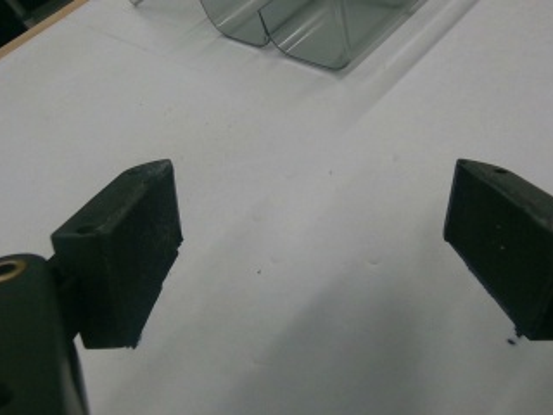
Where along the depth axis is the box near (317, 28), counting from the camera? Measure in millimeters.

It's roughly 223 mm from the lens.

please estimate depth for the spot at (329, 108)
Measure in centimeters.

Somewhere near 18.1 cm.

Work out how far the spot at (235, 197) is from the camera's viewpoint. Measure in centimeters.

I'd estimate 16.5 cm.

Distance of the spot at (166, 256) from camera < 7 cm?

no

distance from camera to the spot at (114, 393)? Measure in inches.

Its depth is about 5.1 in.

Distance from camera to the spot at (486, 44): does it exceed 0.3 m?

no

